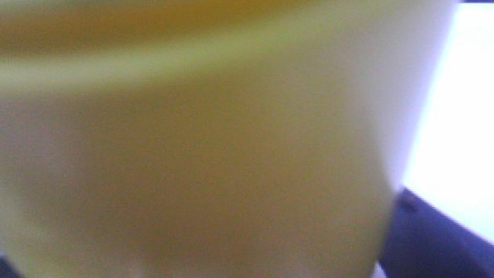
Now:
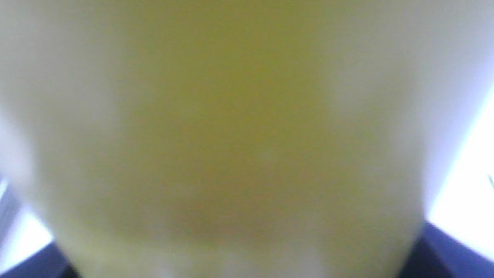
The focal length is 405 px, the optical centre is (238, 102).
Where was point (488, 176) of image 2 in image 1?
out of view
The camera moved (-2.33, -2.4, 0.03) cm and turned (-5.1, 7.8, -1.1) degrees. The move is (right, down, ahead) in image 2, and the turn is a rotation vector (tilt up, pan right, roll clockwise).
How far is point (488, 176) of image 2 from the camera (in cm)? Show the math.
In image 1: out of view, so can't triangulate
Depth ≈ 20.8 cm
